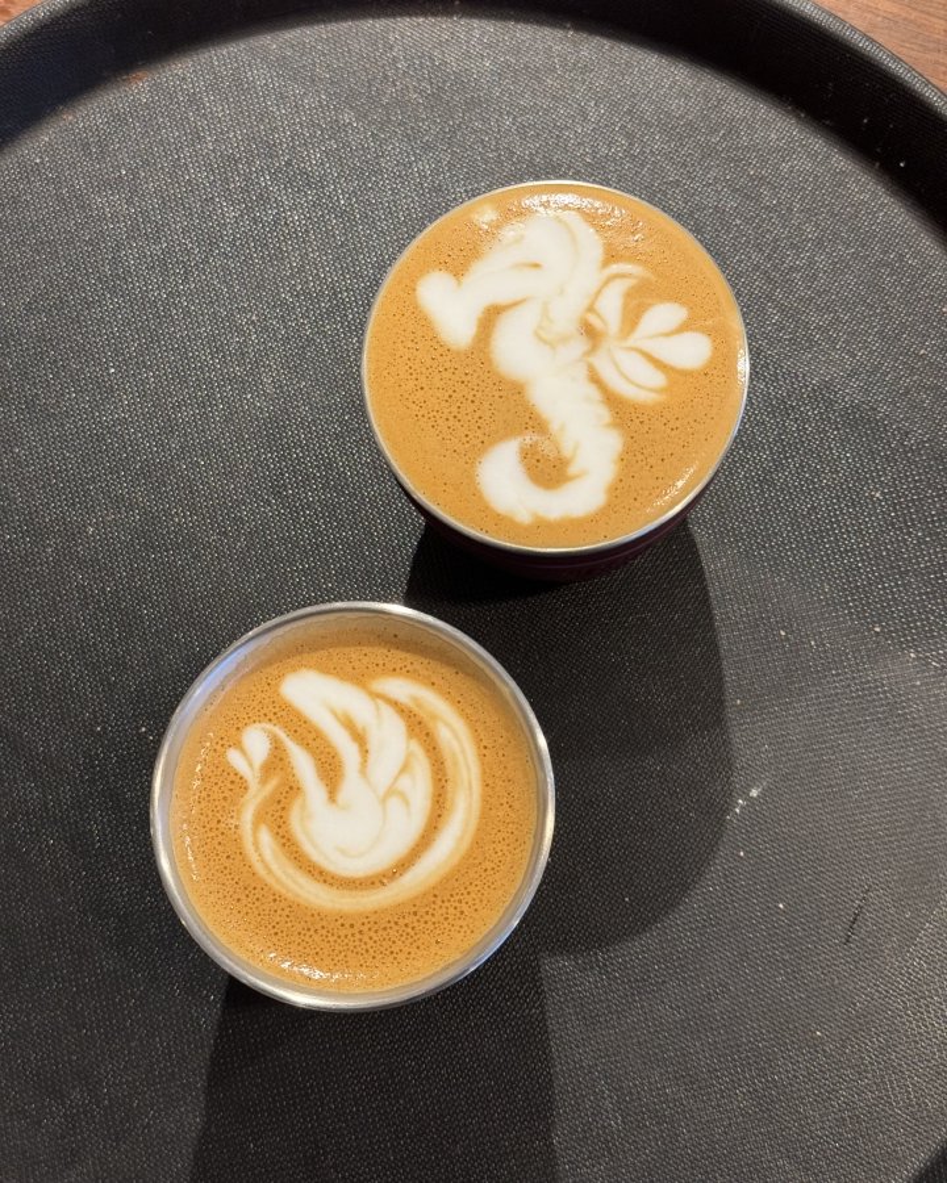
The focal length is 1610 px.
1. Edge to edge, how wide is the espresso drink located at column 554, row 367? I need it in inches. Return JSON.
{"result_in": 3.2}
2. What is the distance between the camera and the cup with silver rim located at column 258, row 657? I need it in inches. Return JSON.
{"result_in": 13.3}
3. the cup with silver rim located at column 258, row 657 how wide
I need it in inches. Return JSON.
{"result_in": 3.3}
